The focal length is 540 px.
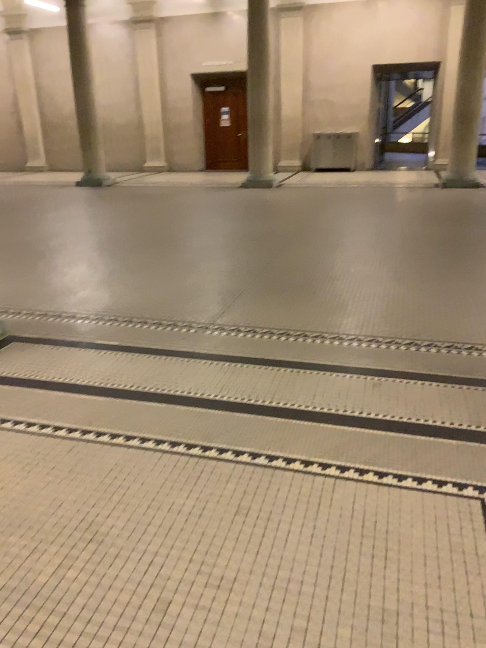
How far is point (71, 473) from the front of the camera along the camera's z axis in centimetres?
239

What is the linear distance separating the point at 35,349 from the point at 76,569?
2.15 meters

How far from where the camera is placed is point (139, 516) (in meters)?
2.12

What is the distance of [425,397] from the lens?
2949 millimetres

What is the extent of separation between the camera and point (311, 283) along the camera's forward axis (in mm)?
4895

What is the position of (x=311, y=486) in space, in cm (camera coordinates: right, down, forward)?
(29, 70, 224)

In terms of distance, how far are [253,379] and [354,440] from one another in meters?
0.83

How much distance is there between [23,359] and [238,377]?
147 centimetres

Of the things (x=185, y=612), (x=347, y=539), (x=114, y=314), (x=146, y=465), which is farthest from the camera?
(x=114, y=314)

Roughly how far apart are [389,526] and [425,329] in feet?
7.02

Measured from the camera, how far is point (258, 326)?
405 centimetres

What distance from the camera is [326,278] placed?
500 centimetres

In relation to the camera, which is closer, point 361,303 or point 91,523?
point 91,523

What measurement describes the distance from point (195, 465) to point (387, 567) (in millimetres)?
913

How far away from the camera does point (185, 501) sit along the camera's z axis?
2199mm

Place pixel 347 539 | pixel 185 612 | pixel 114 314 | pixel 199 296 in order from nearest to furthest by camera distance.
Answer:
1. pixel 185 612
2. pixel 347 539
3. pixel 114 314
4. pixel 199 296

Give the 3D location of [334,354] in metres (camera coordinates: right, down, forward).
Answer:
(0.60, 0.25, 3.54)

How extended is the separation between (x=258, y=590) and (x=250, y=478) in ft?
1.87

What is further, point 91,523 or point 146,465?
point 146,465

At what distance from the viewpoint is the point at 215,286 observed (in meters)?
4.89

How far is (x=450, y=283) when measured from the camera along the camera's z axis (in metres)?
4.69

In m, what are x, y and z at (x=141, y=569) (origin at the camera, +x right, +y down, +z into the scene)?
(-0.35, 0.88, 1.87)
